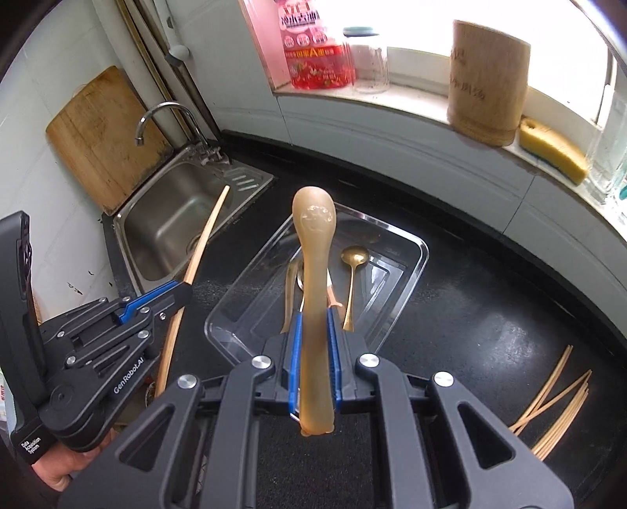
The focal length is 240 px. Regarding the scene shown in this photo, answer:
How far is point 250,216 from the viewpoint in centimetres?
45.0

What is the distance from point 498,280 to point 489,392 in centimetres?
16.5

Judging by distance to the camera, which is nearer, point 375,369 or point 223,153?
point 375,369

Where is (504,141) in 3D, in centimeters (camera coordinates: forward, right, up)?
(18.6, 21.8, 13.3)

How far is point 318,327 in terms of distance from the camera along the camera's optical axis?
0.114m

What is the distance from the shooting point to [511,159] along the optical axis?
19.3 cm

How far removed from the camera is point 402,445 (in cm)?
4.1

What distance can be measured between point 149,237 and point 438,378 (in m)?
0.878

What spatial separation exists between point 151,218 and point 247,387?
0.850 m

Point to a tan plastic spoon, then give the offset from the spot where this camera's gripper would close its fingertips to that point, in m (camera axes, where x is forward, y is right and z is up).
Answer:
(314, 251), offset (-0.004, -0.001, 0.040)

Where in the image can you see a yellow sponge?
(553, 151)

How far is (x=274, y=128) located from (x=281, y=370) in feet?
1.713

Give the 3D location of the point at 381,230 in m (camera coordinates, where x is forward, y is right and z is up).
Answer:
(0.331, 0.094, 0.037)

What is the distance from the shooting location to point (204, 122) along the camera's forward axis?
61.4 cm

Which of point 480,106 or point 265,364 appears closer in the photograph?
point 265,364

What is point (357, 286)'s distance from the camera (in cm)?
32.9

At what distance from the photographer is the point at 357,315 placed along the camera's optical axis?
1.010 feet

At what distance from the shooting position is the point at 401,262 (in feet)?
1.071
